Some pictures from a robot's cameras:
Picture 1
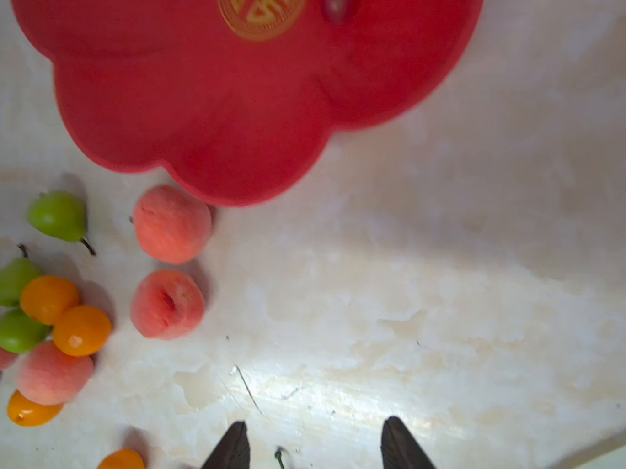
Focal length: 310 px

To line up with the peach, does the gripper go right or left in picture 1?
Left
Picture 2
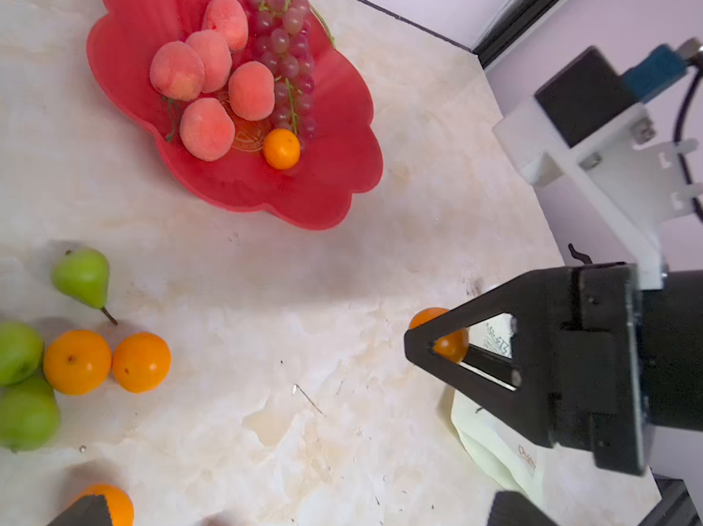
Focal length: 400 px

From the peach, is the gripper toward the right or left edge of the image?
Right
